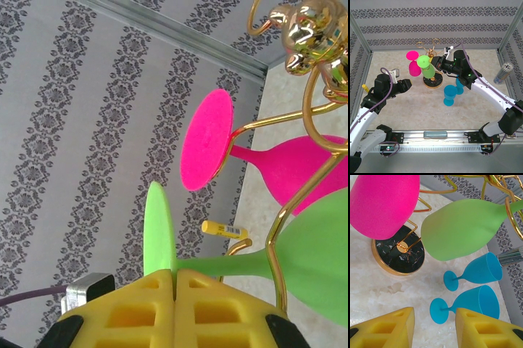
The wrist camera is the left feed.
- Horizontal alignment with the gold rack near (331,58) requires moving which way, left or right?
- The answer is right.
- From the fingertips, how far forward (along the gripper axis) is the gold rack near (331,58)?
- Looks like 3.8 centimetres.
